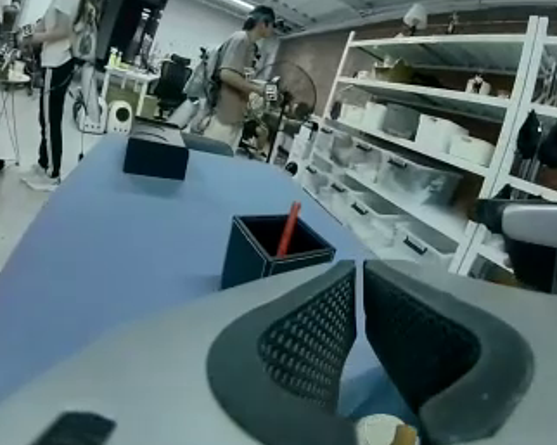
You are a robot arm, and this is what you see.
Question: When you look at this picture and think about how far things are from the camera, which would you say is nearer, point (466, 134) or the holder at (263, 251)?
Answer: The holder at (263, 251).

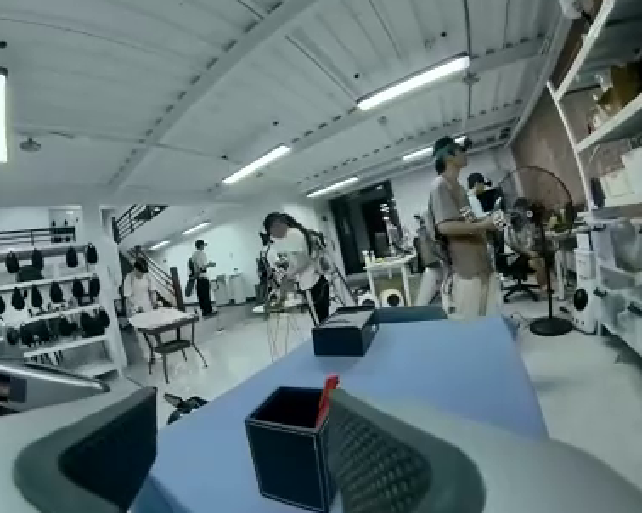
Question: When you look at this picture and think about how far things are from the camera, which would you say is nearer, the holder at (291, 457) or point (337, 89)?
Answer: The holder at (291, 457).

